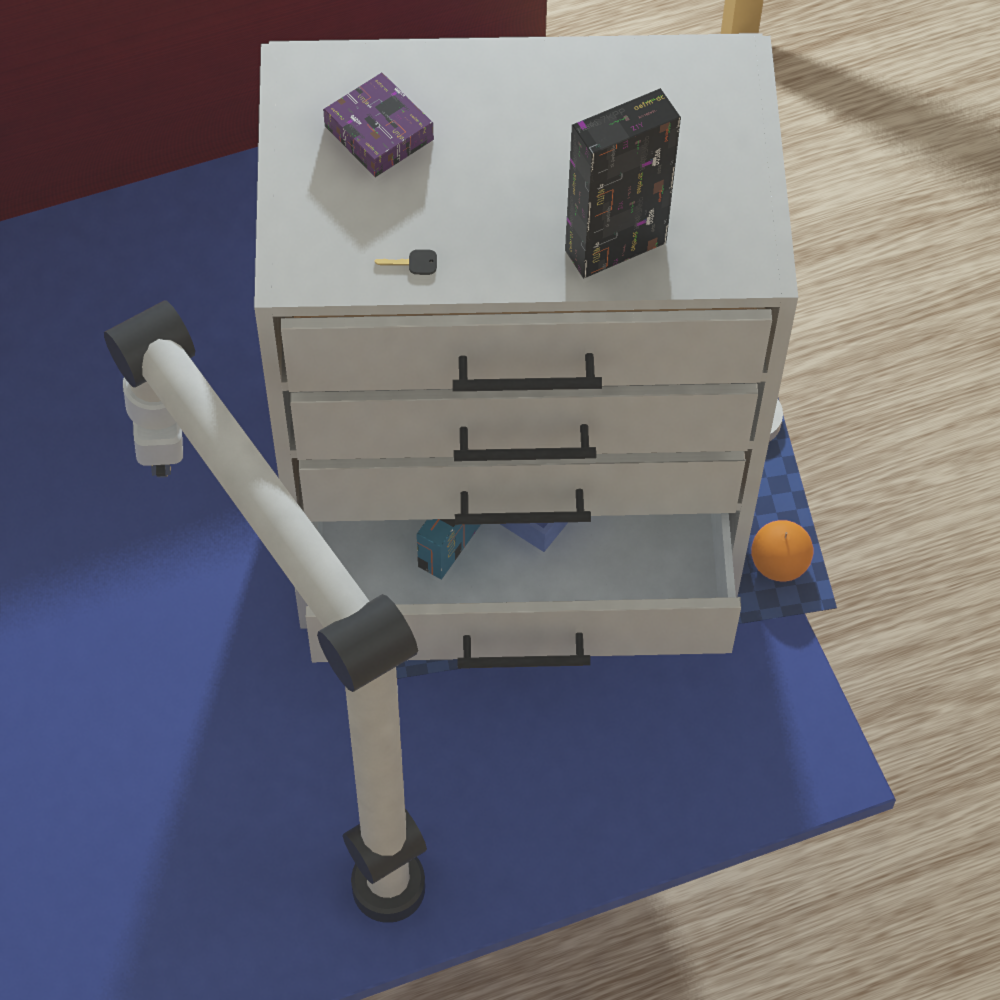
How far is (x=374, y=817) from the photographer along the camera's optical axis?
232.5 centimetres

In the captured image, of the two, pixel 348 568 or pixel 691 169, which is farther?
pixel 348 568

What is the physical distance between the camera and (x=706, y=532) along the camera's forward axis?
8.556 ft

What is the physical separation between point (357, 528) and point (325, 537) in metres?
0.036

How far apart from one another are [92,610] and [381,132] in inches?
30.19

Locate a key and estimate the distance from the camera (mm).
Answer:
(415, 262), 2171 mm

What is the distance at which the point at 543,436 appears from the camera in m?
2.335

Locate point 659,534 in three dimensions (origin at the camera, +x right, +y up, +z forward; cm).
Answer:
(17.2, -3.7, 260.6)

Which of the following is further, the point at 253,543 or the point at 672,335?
the point at 253,543

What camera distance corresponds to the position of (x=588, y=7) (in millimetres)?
4010

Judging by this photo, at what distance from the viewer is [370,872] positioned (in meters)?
2.410

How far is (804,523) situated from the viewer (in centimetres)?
277.8

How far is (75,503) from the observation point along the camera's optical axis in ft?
9.137

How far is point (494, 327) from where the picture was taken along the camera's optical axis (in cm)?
216.7

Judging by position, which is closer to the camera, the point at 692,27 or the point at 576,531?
the point at 576,531

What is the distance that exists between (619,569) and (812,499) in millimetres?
1025

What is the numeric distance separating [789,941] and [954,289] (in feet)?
3.597

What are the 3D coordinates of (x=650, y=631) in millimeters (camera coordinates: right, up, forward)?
(155, -135, 2488)
